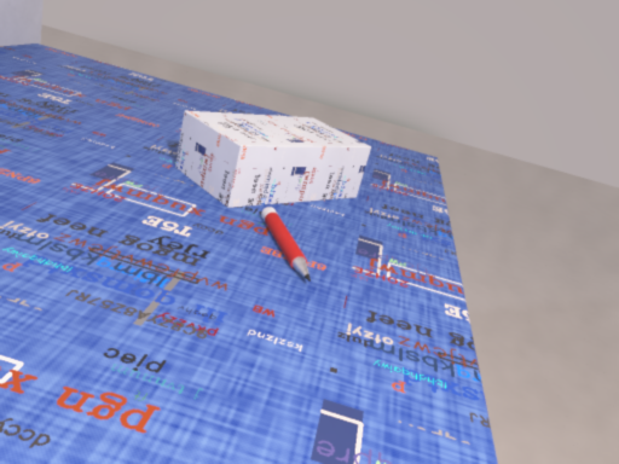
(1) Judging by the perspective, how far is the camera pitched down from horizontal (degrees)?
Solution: 23°
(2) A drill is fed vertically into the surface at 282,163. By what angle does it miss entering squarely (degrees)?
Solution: 90°
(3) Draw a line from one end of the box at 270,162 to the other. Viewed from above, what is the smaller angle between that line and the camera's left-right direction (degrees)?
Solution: 41°
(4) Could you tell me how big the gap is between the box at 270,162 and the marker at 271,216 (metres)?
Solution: 0.03 metres
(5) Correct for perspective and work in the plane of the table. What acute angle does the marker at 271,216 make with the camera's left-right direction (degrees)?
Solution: 71°
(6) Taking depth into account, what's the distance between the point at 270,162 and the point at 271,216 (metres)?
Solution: 0.07 metres
